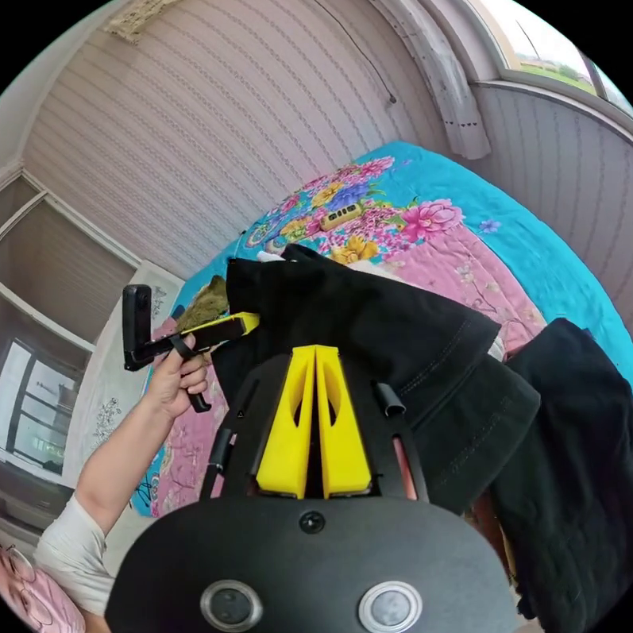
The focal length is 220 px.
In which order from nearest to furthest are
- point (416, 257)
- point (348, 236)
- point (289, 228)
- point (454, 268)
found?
point (454, 268)
point (416, 257)
point (348, 236)
point (289, 228)

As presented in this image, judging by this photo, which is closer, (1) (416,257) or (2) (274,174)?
(1) (416,257)

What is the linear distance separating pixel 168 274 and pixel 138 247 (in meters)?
0.411

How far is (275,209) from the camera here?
1.459m

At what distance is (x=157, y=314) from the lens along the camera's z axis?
5.772 feet

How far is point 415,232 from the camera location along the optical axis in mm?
597

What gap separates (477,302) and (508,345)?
11.1cm

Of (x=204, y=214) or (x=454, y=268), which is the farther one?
(x=204, y=214)

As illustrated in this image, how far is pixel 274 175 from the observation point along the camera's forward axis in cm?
129.6

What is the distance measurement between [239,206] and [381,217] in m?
1.154

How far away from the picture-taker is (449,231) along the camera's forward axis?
0.523m

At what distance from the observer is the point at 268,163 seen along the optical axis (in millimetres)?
1214

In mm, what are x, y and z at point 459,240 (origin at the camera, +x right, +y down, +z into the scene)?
(359, -204, 489)

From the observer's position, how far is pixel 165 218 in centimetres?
140.8

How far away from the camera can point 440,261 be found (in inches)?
19.36

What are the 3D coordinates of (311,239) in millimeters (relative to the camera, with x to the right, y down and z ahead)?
(-20, -323, 913)

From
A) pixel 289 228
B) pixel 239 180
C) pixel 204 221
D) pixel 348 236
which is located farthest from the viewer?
pixel 204 221

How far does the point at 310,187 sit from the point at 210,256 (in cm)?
105.7

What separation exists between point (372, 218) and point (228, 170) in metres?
1.069

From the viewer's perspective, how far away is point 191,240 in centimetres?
164.5

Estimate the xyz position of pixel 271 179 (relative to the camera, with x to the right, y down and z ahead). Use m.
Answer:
(-0.288, -0.906, 1.315)

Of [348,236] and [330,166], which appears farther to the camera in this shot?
[330,166]

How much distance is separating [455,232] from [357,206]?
1.398 ft
